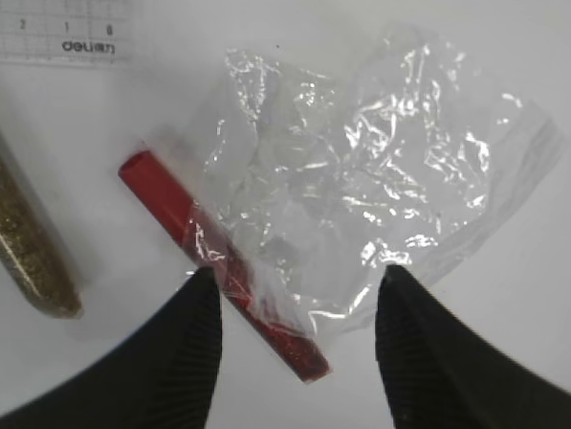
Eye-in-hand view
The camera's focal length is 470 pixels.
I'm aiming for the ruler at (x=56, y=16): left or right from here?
left
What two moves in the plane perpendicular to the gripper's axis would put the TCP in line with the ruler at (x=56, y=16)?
left 5.9 cm / up 6.2 cm
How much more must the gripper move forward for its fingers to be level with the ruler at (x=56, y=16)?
2.6 cm
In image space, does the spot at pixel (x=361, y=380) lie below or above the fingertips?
below
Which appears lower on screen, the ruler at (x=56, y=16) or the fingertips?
the fingertips
